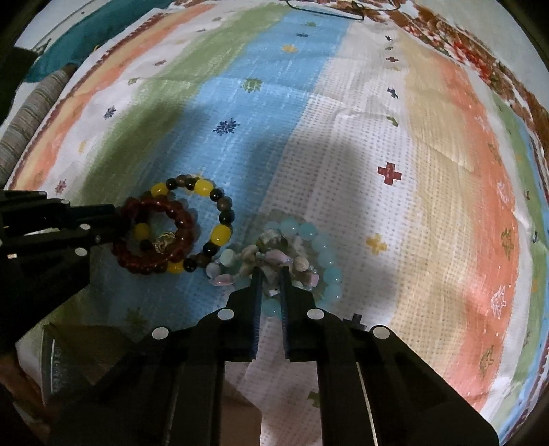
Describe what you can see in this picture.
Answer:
Several beaded bracelets lie bunched together on a patterned fabric, with black gripper fingers reaching in from the bottom and another black mechanical part at the left.
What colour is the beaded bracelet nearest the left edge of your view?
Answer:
It is dark red.
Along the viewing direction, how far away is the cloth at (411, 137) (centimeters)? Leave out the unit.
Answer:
15.5
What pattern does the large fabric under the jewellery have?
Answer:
Broad pastel stripes with small scattered motifs
